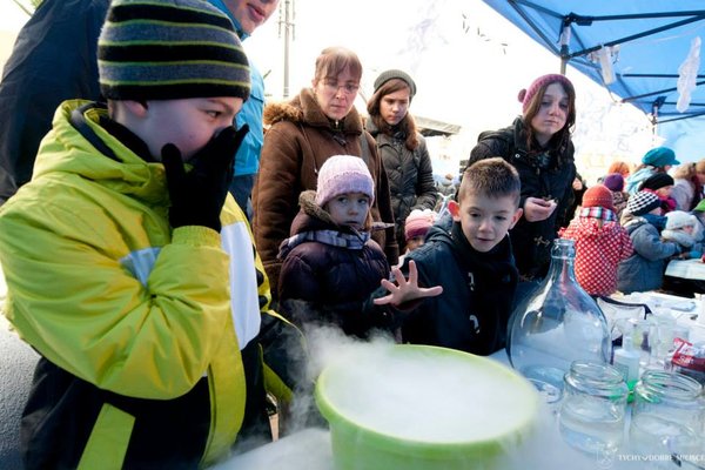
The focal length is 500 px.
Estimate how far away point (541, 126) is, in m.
1.71
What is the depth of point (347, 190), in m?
1.42
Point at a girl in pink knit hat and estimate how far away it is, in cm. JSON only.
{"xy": [538, 170], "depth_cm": 175.0}
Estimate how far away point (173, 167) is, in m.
0.76
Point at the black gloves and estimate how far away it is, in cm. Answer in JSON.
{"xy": [201, 180], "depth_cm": 78.1}
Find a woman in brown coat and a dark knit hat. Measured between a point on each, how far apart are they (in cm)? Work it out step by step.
Woman in brown coat: pixel (309, 150), depth ≈ 166.3 cm
Dark knit hat: pixel (538, 85), depth ≈ 170.9 cm
Gap across the image ≈ 80.7 cm
Depth gap = 170.9 − 166.3 = 4.6 cm
Distance = √(gap across the image² + depth gap²) = √(80.7² + 4.6²) = 80.8 cm
